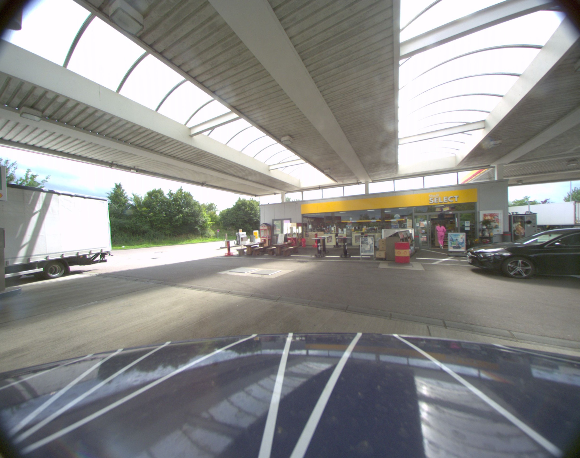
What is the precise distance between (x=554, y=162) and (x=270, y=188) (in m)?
17.3

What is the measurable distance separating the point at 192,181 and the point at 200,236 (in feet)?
74.1

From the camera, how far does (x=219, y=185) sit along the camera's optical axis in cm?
1455

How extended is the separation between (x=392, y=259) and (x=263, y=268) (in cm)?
600

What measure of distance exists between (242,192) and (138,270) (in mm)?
9753

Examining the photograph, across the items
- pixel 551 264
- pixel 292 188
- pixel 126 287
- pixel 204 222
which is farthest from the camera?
pixel 204 222

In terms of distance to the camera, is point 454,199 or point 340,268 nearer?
point 340,268

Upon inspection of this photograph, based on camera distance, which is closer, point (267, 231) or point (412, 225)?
point (412, 225)

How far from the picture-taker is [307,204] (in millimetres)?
17151

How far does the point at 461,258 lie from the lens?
32.5 feet

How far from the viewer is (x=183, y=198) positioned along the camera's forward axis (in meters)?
31.6

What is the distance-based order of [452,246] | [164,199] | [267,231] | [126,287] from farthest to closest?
[164,199] > [267,231] > [452,246] > [126,287]

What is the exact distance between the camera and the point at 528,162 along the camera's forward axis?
441 inches

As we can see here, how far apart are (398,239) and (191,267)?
35.0 feet

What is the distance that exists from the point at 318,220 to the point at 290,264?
36.9 ft

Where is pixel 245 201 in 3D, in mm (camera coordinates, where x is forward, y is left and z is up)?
(43141, 9667, 6228)

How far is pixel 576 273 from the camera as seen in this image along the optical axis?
540cm

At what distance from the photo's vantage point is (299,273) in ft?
26.9

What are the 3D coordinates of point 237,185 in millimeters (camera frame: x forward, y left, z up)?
(14639, 3886, 3294)

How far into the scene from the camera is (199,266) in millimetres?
11024

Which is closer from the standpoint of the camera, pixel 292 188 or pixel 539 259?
pixel 539 259

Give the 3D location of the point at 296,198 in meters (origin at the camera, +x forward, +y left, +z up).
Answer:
(65.58, -1.75, 10.46)

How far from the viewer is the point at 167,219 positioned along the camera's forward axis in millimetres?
29367
